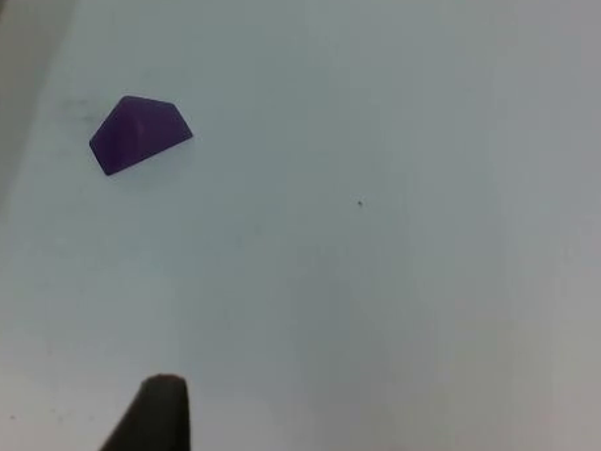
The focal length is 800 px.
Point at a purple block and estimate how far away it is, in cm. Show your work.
Location: (140, 128)
Edges: (91, 148), (177, 108)
Apparent size = √((177 − 91)² + (148 − 108)²) = 95 px
True size ≈ 5.8 cm
Depth = focal length × true size ÷ apparent size = 800 × 5.8 ÷ 95 = 48.8 cm
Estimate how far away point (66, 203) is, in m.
0.48
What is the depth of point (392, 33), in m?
0.53
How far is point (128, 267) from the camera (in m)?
0.46
